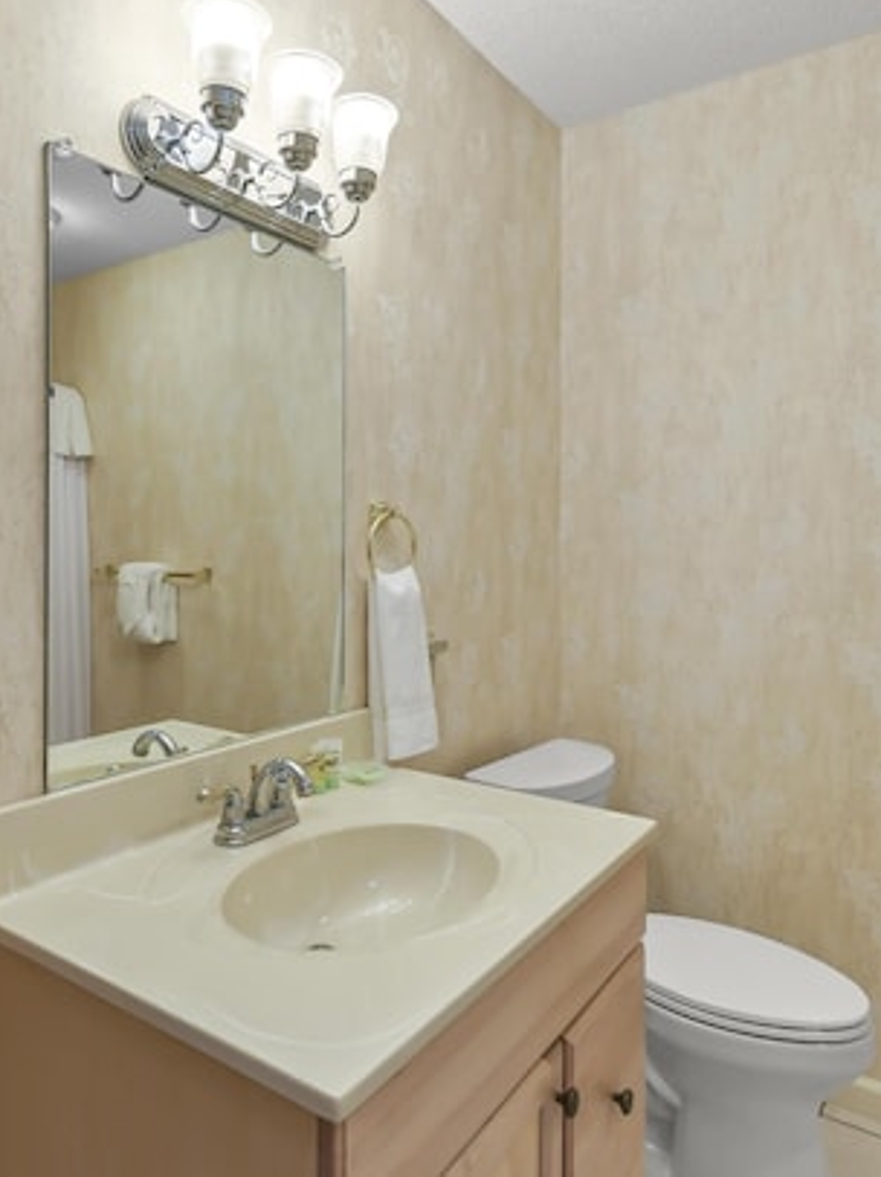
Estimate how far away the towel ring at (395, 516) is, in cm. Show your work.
Edges: (377, 501), (377, 568)
Actual size ~ 13.2 cm
Size in the image = 568 - 501 = 67 px
Focal length ~ 810 px
Depth = focal length * actual size / size in the image = 810 * 13.2 / 67 = 159.6 cm
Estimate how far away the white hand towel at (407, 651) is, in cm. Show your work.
Edges: (389, 569), (409, 759)
Actual size ~ 36.0 cm
Size in the image = sqrt((409 - 389)**2 + (759 - 569)**2) = 191 px
Depth = focal length * actual size / size in the image = 810 * 36.0 / 191 = 152.7 cm
